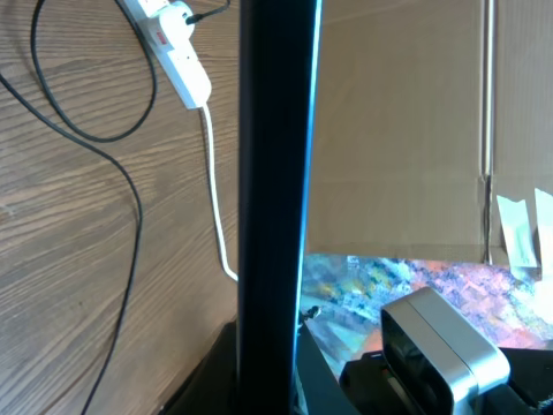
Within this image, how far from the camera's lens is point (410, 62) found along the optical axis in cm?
84.8

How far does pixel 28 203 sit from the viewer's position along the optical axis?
36.7 cm

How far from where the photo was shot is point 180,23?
19.63 inches

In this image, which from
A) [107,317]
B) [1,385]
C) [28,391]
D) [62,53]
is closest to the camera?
[1,385]

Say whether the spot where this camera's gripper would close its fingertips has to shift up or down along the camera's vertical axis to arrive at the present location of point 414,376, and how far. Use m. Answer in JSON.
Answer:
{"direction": "down", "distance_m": 0.036}

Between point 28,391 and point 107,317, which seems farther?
point 107,317

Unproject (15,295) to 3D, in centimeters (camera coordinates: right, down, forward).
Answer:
(-26.1, 8.8, 35.4)

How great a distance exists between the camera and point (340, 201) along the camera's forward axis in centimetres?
101.6

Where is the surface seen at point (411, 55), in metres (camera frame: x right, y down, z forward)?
(0.296, -0.334, 0.843)

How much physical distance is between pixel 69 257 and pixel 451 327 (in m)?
0.401

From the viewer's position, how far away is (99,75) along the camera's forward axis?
446 mm

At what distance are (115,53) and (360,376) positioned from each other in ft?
1.546

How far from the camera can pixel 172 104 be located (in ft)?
1.858

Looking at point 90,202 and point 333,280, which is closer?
point 90,202

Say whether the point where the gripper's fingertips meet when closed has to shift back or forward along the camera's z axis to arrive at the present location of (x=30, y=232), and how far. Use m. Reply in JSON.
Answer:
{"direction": "forward", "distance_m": 0.273}

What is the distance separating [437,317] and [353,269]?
979 mm

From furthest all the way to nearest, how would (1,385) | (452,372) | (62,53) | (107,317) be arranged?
(107,317) → (62,53) → (1,385) → (452,372)

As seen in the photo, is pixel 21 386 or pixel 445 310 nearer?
pixel 445 310

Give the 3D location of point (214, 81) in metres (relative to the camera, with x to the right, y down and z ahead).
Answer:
(-0.112, -0.228, 0.669)

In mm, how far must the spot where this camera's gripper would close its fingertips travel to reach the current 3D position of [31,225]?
369

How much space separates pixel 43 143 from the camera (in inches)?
15.01

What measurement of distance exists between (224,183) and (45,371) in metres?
0.409

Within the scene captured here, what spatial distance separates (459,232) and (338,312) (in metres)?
0.439

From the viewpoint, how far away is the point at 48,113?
38.7 cm

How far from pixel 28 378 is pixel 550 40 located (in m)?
1.000

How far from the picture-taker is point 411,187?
3.075 feet

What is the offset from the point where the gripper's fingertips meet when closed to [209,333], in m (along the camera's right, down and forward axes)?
(-0.111, 0.187, 0.555)
